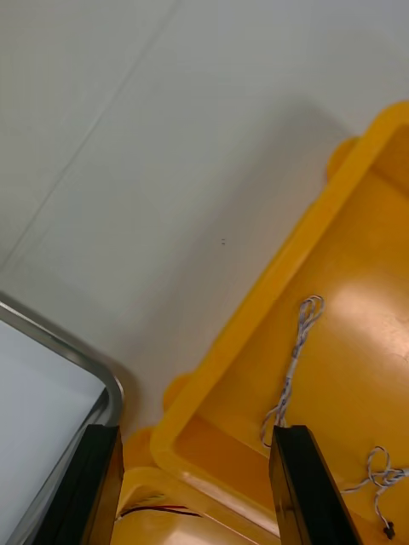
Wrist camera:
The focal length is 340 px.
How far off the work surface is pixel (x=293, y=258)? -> It's 6.7 centimetres up.
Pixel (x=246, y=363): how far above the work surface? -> Its height is 0.0 centimetres.
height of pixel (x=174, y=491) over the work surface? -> Its height is 6.6 centimetres.
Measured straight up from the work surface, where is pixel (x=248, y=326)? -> Its height is 6.7 centimetres.
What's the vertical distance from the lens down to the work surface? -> It's 28.6 centimetres up.
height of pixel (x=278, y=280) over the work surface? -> Its height is 6.7 centimetres.
